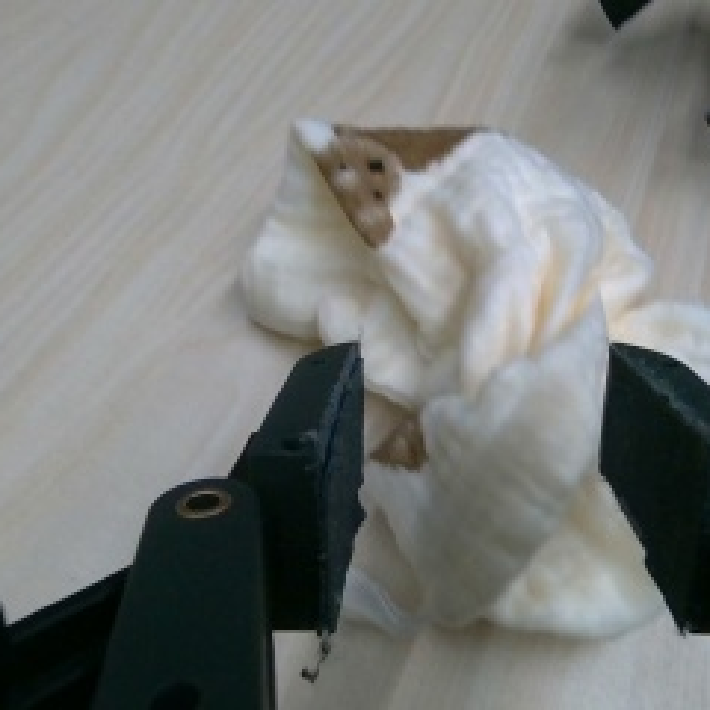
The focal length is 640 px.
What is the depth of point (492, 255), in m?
0.159
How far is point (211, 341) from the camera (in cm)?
19.5
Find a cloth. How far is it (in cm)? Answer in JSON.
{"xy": [498, 368], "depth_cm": 13.9}
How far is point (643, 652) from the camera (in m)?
0.157
